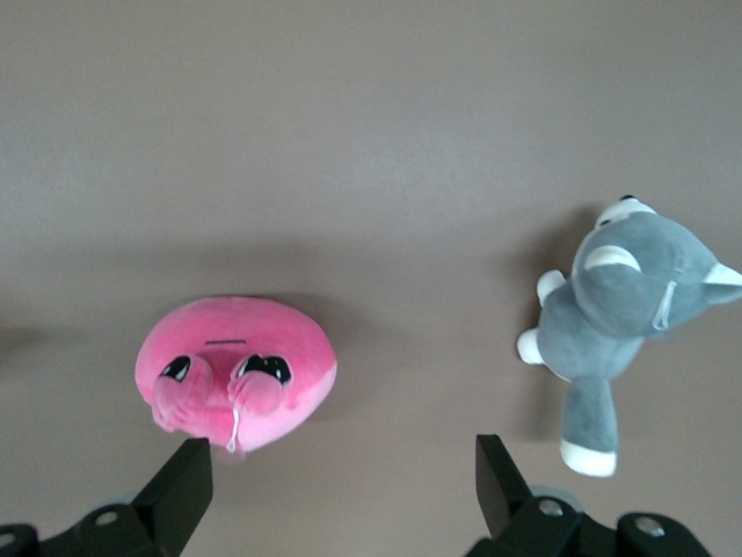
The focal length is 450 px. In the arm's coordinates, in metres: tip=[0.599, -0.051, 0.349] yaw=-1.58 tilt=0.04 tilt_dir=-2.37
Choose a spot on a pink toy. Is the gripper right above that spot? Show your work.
Pink toy: pixel (235, 370)
Going straight down, the gripper lands at: (352, 287)
Offset right in the image: about -0.092 m
Offset up in the image: about -0.037 m
Image right, in the arm's axes = (cos(yaw), sin(yaw)) = (cos(-1.58), sin(-1.58)) = (-0.009, -1.000)
Image up, in the arm's axes = (-sin(yaw), cos(yaw)) = (1.000, -0.009)
Move = offset right * image right + offset up * image up = -0.092 * (-0.009, -1.000) + (-0.037) * (1.000, -0.009) = (-0.036, 0.092) m
Goal = tip + move = (0.599, -0.051) + (-0.036, 0.092) = (0.563, 0.041) m
Length of the move = sqrt((-0.036)^2 + 0.092^2) = 0.099 m
Lined up (within 0.02 m)? 0.099 >= 0.02, so no
